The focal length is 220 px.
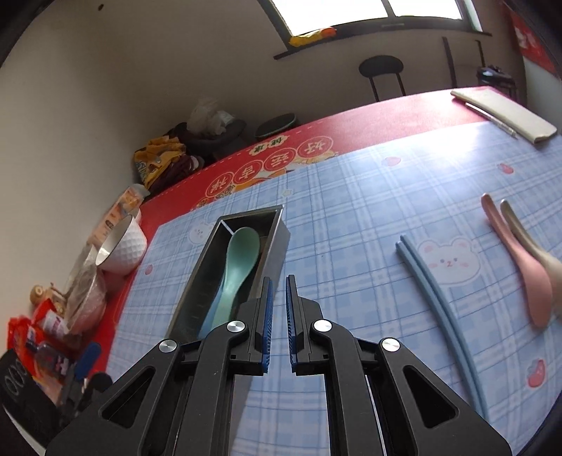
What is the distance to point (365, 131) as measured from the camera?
1.125 feet

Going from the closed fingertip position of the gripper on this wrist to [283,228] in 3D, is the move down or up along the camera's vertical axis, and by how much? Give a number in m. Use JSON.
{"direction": "up", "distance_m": 0.042}

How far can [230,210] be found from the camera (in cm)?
35.9

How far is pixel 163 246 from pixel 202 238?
0.12m

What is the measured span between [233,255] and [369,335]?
16.5cm

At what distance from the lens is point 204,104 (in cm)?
87.5

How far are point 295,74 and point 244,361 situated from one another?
1222mm

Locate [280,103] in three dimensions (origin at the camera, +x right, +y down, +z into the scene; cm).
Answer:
(2.0, -70.9, 103.7)

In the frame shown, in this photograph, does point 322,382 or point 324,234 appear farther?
point 324,234

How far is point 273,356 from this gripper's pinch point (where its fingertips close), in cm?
8.2

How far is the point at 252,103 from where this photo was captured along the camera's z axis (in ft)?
3.42

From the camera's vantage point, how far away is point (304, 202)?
0.29 m

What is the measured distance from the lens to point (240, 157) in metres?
0.51

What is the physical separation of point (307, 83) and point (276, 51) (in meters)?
0.24

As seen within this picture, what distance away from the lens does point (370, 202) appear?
0.23 meters

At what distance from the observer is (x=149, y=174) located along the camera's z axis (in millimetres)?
745

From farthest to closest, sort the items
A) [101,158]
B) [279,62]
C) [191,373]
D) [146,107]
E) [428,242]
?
[146,107], [279,62], [101,158], [428,242], [191,373]

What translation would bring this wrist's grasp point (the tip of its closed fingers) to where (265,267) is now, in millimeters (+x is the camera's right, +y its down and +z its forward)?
(-11, -6, 66)

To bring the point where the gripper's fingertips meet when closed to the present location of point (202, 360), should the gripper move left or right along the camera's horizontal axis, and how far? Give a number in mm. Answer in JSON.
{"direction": "left", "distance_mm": 26}

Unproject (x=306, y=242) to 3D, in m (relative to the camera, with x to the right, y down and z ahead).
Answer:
(0.032, 0.011, 0.240)

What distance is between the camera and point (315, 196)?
11.20 inches

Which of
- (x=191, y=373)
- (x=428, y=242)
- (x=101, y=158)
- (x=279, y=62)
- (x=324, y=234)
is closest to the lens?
(x=191, y=373)

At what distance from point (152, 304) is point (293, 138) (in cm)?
42.8

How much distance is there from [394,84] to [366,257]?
1.18 metres

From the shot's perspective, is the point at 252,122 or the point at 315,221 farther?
the point at 252,122

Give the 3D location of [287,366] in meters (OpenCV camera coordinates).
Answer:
(0.009, 0.112, 0.158)

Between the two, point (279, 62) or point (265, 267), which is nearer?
point (265, 267)
